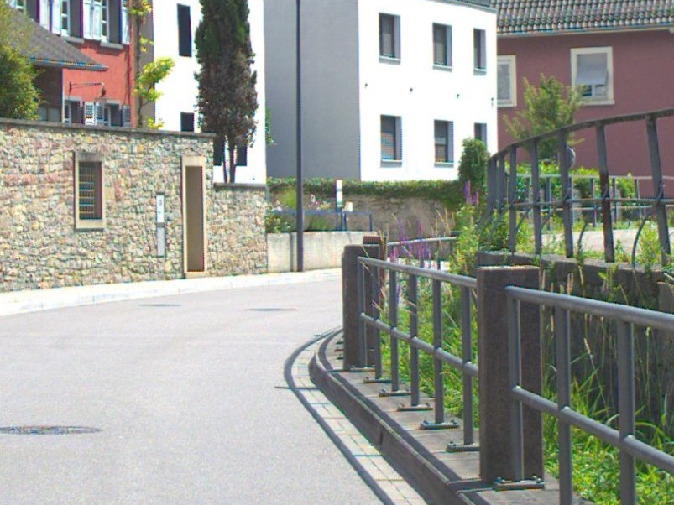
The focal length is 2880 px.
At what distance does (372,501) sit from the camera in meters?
15.6

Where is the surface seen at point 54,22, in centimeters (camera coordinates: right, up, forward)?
(-496, 403, 5043)

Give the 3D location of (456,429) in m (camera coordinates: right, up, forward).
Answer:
(0.76, -1.12, 18.42)

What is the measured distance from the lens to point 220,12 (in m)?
65.5

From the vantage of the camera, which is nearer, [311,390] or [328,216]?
[311,390]

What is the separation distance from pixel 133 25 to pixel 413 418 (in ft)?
138

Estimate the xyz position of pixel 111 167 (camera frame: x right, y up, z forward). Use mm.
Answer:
(-4181, 1560, 53103)

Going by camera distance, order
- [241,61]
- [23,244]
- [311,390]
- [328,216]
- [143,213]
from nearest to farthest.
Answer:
[311,390] < [23,244] < [143,213] < [241,61] < [328,216]

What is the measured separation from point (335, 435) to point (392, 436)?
407 mm

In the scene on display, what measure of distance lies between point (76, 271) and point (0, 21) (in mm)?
4596

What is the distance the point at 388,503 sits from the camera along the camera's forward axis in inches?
607

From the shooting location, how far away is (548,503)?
46.0ft

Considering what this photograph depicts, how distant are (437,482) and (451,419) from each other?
299 cm

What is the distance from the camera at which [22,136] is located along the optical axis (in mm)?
48424

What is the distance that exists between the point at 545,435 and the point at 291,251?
47.1m

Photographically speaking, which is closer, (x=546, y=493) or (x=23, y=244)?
(x=546, y=493)

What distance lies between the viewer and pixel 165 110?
63.0m

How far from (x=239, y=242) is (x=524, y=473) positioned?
1735 inches

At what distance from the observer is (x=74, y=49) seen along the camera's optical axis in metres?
53.0

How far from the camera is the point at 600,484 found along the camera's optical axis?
1393 centimetres

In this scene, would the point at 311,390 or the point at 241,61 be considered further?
the point at 241,61

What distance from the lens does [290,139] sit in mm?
70191

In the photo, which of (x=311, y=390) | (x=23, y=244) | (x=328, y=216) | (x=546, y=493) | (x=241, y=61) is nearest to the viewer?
(x=546, y=493)
